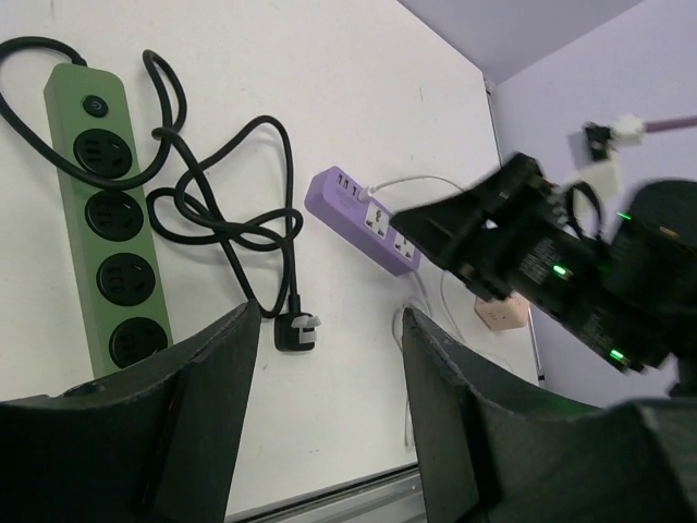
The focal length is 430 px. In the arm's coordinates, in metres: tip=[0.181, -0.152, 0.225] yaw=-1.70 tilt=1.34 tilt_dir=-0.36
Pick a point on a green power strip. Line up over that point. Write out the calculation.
Green power strip: pixel (110, 233)
Going straight down, the gripper lands at: (119, 366)
Gap right in the image ≈ -0.031 m
Gap up in the image ≈ 0.082 m
Image right, in the arm's axes = (cos(yaw), sin(yaw)) = (cos(-1.70), sin(-1.70)) = (-0.129, -0.992)
Image up, in the arm's axes = (-sin(yaw), cos(yaw)) = (0.992, -0.129)
Move = gap right * image right + gap up * image up = -0.031 * (-0.129, -0.992) + 0.082 * (0.992, -0.129) = (0.085, 0.020) m
Goal = tip + move = (0.181, -0.152) + (0.085, 0.020) = (0.266, -0.132) m
Distance to move = sqrt(0.085^2 + 0.020^2) = 0.087 m
Lined up before the move (within 0.02 m)? 0.087 >= 0.02, so no
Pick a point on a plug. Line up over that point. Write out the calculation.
Plug: pixel (294, 327)
Going straight down, the gripper lands at: (119, 366)
Gap right in the image ≈ 0.134 m
Gap up in the image ≈ 0.047 m
Image right, in the arm's axes = (cos(yaw), sin(yaw)) = (cos(-1.70), sin(-1.70)) = (-0.129, -0.992)
Image up, in the arm's axes = (-sin(yaw), cos(yaw)) = (0.992, -0.129)
Move = gap right * image right + gap up * image up = 0.134 * (-0.129, -0.992) + 0.047 * (0.992, -0.129) = (0.029, -0.139) m
Goal = tip + move = (0.181, -0.152) + (0.029, -0.139) = (0.210, -0.291) m
Distance to move = sqrt(0.029^2 + (-0.139)^2) = 0.142 m
Lined up before the move (within 0.02 m)? 0.142 >= 0.02, so no
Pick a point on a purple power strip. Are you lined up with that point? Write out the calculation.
Purple power strip: pixel (362, 222)
Going straight down, the gripper lands at: (119, 366)
Gap right in the image ≈ 0.204 m
Gap up in the image ≈ 0.170 m
Image right, in the arm's axes = (cos(yaw), sin(yaw)) = (cos(-1.70), sin(-1.70)) = (-0.129, -0.992)
Image up, in the arm's axes = (-sin(yaw), cos(yaw)) = (0.992, -0.129)
Move = gap right * image right + gap up * image up = 0.204 * (-0.129, -0.992) + 0.170 * (0.992, -0.129) = (0.142, -0.224) m
Goal = tip + move = (0.181, -0.152) + (0.142, -0.224) = (0.323, -0.376) m
Distance to move = sqrt(0.142^2 + (-0.224)^2) = 0.265 m
Lined up (within 0.02 m)? 0.265 >= 0.02, so no
